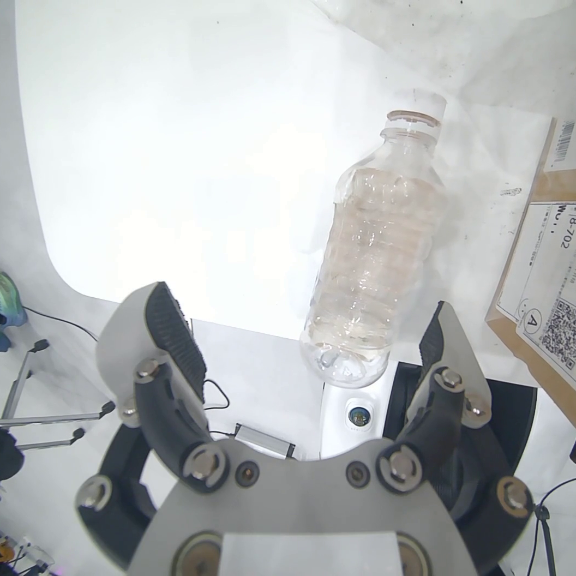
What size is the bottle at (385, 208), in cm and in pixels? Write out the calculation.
Physical size ≈ 19.8 cm
Endpoints: (326, 381), (426, 93)
Apparent size = sqrt((426 - 326)^2 + (381 - 93)^2) = 305 px
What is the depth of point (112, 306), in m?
1.093
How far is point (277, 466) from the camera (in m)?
0.057
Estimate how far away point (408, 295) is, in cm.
16.8
